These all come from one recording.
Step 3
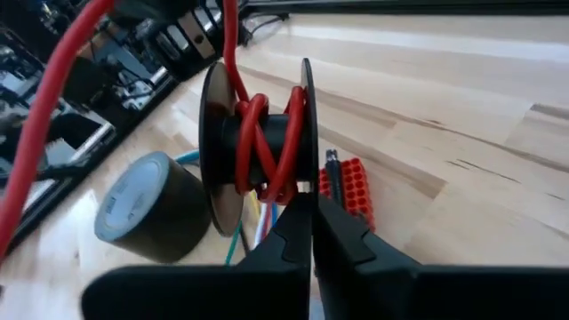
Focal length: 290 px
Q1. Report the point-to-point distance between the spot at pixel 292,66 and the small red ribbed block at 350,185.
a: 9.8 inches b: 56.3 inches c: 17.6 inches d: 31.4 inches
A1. a

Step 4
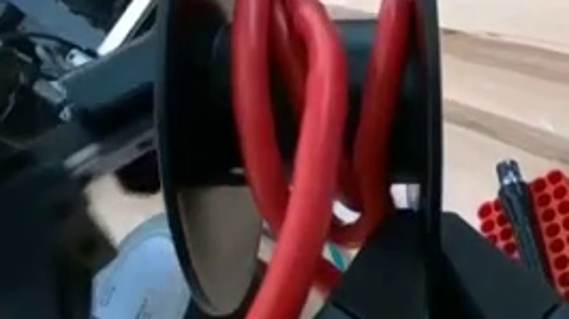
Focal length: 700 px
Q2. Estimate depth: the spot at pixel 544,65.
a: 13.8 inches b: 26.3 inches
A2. a

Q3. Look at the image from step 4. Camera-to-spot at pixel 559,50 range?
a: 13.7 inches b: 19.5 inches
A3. a

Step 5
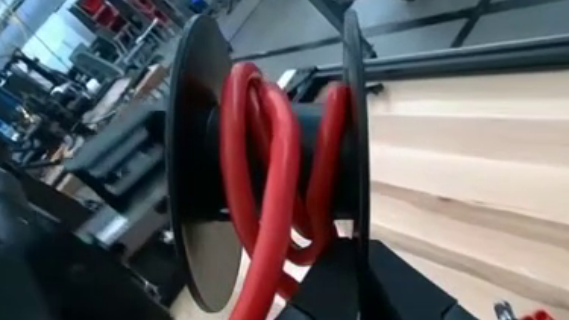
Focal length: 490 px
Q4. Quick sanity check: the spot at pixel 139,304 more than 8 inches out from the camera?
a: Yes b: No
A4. b

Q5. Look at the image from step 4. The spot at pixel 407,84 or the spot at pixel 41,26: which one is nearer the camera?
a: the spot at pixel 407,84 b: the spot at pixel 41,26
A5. a

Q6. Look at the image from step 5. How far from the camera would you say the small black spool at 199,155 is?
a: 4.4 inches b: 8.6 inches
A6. a

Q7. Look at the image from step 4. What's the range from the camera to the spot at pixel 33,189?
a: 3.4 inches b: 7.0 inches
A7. b

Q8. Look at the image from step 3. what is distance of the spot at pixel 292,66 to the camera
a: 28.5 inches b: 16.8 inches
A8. b

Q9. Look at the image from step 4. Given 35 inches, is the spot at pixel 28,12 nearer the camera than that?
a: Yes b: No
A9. b

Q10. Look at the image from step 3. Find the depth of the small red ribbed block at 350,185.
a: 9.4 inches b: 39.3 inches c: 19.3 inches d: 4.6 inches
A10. a

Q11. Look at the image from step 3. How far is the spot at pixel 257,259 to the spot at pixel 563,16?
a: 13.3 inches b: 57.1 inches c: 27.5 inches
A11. a

